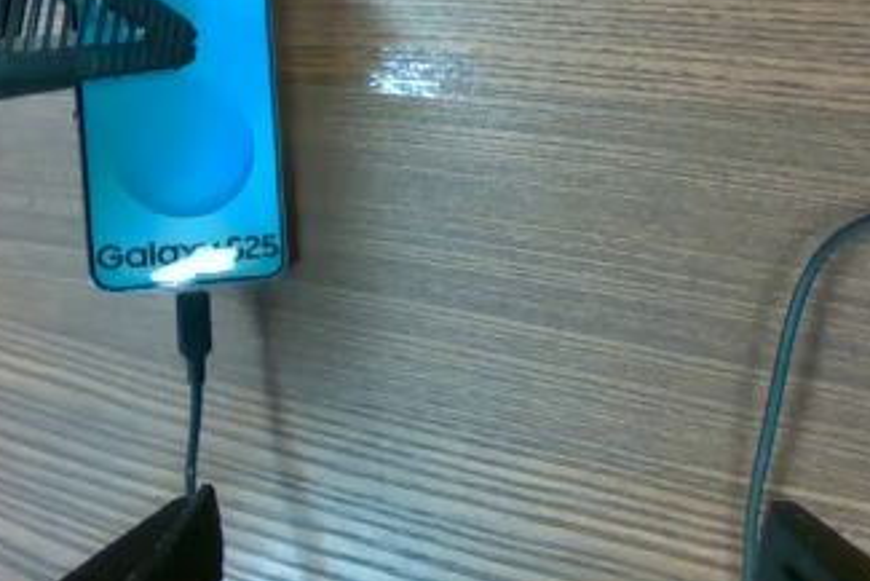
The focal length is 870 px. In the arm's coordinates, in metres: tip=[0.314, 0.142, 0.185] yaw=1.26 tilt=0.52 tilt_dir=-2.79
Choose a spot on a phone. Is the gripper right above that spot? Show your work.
Phone: at (178, 127)
Spot straight below the gripper: (693, 319)
Error right in the image ≈ -0.180 m
Error up in the image ≈ 0.064 m
Image right, in the arm's axes = (cos(yaw), sin(yaw)) = (cos(1.26), sin(1.26)) = (0.306, 0.952)
Image up, in the arm's axes = (-sin(yaw), cos(yaw)) = (-0.952, 0.306)
Move = error right × image right + error up × image up = -0.180 × (0.306, 0.952) + 0.064 × (-0.952, 0.306) = (-0.116, -0.152) m
Goal = tip + move = (0.314, 0.142) + (-0.116, -0.152) = (0.198, -0.010) m
Length of the move = √((-0.116)² + (-0.152)²) = 0.191 m
Lined up (within 0.02 m)? 0.191 ≥ 0.02, so no
